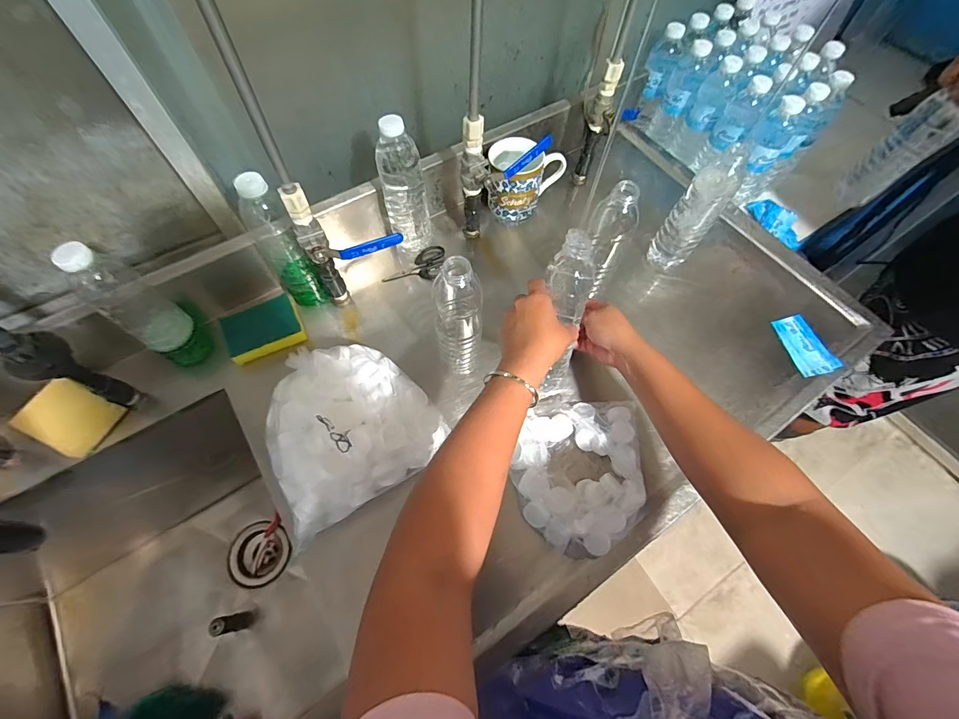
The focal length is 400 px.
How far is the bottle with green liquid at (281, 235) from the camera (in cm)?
54.7
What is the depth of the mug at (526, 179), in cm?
68.9
